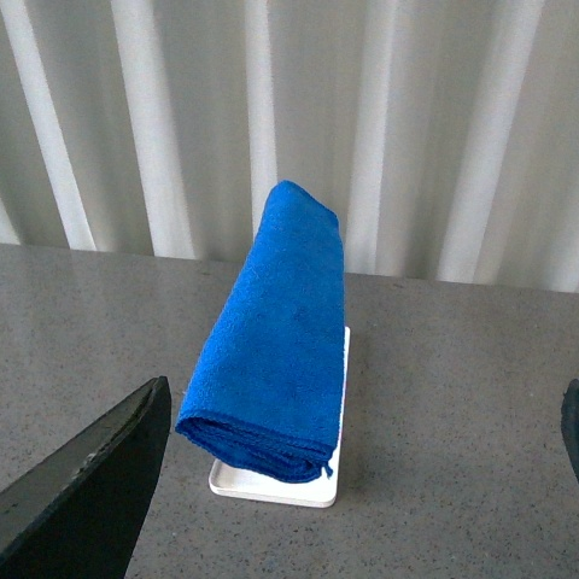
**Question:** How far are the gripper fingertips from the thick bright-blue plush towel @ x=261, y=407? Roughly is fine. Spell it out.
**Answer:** twenty centimetres

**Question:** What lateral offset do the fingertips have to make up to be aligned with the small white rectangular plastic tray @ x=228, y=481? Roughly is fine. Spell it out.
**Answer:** left nine centimetres

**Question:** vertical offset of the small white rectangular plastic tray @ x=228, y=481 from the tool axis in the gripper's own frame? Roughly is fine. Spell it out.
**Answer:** down twenty-seven centimetres

